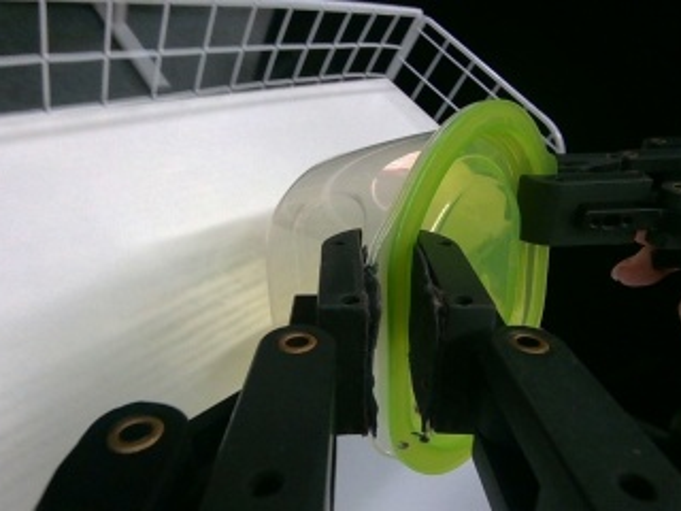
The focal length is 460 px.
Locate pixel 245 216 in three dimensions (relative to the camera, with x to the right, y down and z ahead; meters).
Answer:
(-0.043, -0.018, 0.210)

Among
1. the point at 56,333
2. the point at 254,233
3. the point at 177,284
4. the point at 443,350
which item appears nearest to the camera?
the point at 443,350

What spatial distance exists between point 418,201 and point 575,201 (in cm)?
7.4

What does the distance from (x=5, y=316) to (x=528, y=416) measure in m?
0.151

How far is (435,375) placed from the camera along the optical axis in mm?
80

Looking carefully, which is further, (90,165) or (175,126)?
(175,126)

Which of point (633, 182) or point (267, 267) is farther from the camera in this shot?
point (267, 267)

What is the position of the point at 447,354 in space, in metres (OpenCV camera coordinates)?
(0.018, 0.017, 0.078)

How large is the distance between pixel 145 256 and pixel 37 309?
4.0 cm

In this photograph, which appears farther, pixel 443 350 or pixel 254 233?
pixel 254 233

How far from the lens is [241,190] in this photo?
0.721 ft

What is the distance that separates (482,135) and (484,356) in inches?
3.86

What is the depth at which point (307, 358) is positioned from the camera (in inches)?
2.71

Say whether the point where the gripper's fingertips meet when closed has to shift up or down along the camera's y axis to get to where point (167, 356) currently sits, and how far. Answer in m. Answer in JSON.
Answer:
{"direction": "down", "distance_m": 0.026}

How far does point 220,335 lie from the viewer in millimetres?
167

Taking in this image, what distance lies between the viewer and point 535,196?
154 millimetres

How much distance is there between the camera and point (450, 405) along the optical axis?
3.21 inches

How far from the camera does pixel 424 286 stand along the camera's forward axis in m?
0.088

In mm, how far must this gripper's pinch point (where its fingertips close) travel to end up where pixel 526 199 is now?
74

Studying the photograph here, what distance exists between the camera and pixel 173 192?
0.661ft

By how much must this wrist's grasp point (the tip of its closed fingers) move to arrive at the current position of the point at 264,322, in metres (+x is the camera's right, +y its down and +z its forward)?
(-0.039, 0.018, 0.065)

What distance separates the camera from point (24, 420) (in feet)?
0.414

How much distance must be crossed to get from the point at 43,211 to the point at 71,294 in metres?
0.038

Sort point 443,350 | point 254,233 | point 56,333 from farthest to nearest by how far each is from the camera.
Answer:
point 254,233, point 56,333, point 443,350

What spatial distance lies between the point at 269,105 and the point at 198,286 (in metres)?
0.141

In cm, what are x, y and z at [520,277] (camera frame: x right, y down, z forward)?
(6.5, 0.8, 16.7)

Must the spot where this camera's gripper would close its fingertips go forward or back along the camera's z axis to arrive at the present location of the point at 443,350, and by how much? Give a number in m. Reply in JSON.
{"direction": "back", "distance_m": 0.036}
